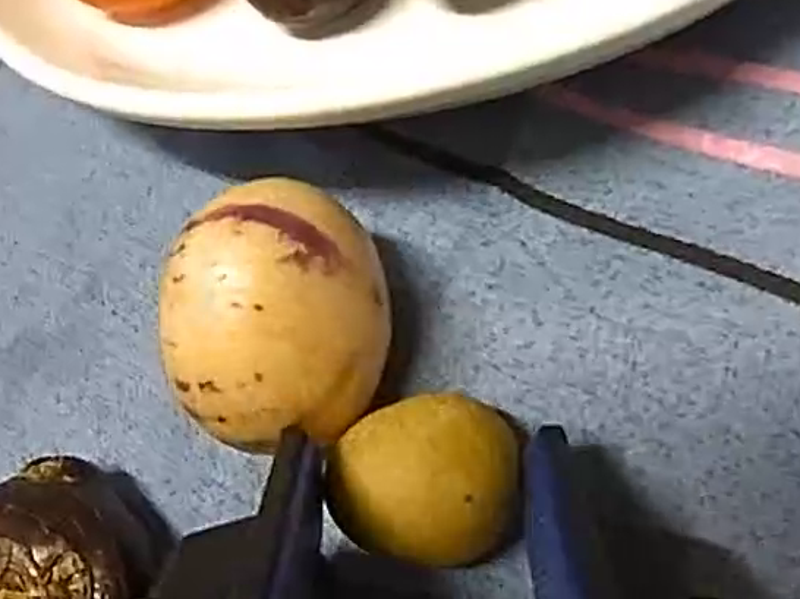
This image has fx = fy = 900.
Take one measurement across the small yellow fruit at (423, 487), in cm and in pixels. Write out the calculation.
Real span ≈ 2.5 cm
Edges: (417, 567), (431, 393)
Span in the image = √((431 - 417)² + (567 - 393)²) = 175 px
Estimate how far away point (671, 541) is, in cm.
11.8
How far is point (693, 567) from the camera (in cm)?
11.5
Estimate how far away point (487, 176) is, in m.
0.156
